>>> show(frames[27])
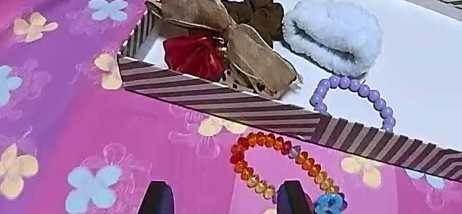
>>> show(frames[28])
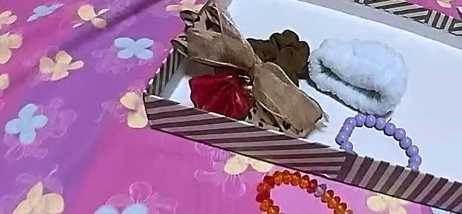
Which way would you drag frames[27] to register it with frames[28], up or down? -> down
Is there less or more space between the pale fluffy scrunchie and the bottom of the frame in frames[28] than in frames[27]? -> less
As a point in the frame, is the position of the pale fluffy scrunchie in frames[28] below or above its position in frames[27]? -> below
